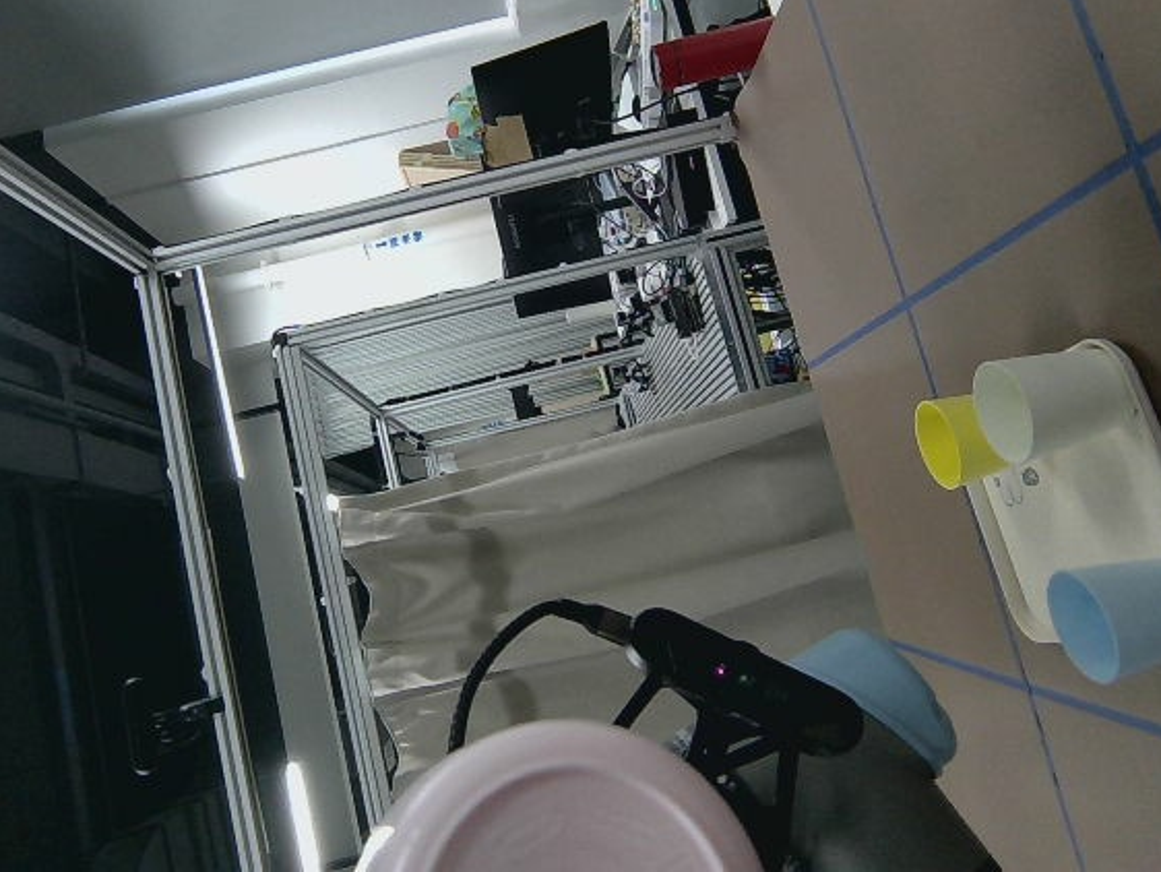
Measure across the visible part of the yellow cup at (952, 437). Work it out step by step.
Real size ≈ 6.9 cm
Endpoints: (934, 400), (973, 478)
Size in the image = √((973 - 934)² + (478 - 400)²) = 87 px
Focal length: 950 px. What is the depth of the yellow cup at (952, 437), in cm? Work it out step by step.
Distance from the camera = focal length × real size / size in the image = 950 × 6.9 / 87 = 75.3 cm
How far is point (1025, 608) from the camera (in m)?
0.90
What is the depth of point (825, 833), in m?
0.39
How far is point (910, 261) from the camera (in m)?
0.97
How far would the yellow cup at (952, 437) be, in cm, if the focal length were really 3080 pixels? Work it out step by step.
Distance from the camera = focal length × real size / size in the image = 3080 × 6.9 / 87 = 244.3 cm
